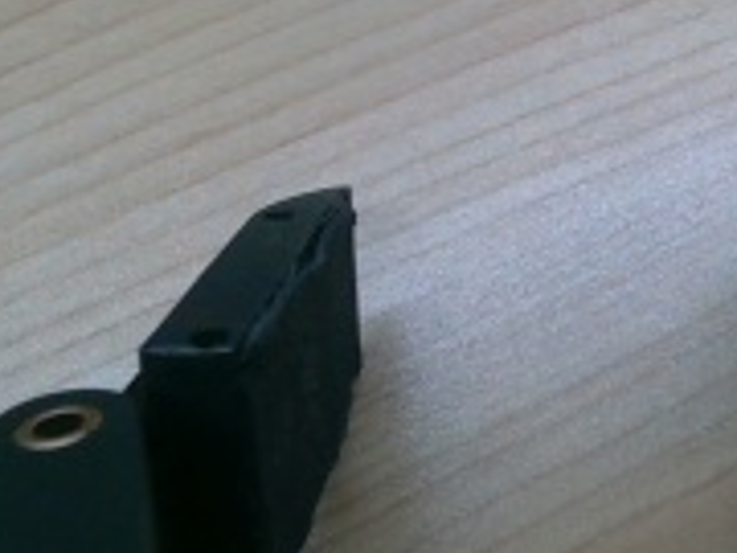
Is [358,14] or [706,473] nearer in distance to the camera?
[706,473]

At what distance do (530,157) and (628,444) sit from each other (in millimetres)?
41

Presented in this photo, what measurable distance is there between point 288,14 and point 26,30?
4.0cm

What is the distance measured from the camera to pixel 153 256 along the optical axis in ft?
0.40

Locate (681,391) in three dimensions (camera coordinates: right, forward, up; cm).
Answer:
(3.7, 10.2, -1.4)

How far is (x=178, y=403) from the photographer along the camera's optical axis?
6.8 centimetres

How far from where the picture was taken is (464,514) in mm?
100

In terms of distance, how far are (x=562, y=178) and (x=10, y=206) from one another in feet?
0.24

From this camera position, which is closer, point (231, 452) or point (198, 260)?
point (231, 452)

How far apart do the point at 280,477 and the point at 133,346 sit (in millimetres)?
48

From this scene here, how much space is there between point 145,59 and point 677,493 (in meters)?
0.10

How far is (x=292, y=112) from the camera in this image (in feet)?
0.42

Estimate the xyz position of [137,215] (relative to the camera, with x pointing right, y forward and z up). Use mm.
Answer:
(-30, 124, 8)

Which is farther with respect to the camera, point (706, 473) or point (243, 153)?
point (243, 153)

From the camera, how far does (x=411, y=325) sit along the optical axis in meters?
0.11

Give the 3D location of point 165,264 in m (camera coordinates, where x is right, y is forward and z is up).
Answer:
(-0.025, 0.120, 0.002)

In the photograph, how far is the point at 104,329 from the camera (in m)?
0.12

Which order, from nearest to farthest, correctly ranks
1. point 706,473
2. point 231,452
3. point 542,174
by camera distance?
point 231,452, point 706,473, point 542,174

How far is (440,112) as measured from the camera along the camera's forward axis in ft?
0.41

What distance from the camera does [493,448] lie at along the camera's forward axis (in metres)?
0.10

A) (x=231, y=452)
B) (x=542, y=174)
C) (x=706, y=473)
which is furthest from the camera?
(x=542, y=174)

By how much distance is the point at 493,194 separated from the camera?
0.12m
